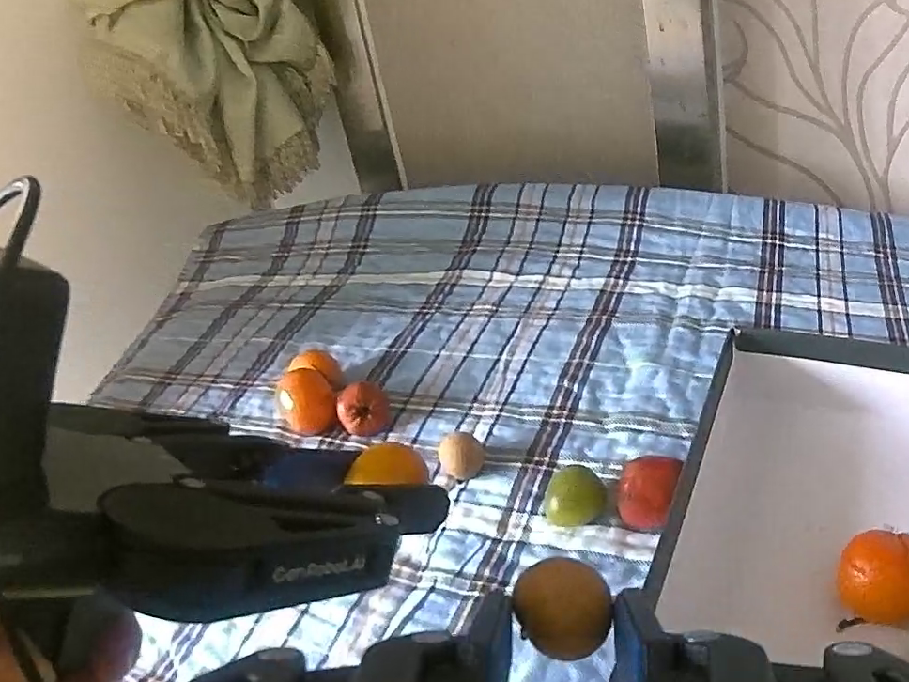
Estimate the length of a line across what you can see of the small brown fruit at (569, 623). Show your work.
True span ≈ 2.2 cm
Edges: (546, 559), (583, 658)
Apparent span = √((583 − 546)² + (658 − 559)²) = 106 px
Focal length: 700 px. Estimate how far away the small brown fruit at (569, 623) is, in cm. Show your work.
Depth = focal length × true span ÷ apparent span = 700 × 2.2 ÷ 106 = 14.5 cm
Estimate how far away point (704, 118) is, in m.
0.562
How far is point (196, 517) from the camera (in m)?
0.155
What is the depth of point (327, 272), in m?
0.560
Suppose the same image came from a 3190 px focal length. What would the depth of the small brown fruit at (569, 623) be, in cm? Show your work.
Depth = focal length × true span ÷ apparent span = 3190 × 2.2 ÷ 106 = 66.2 cm
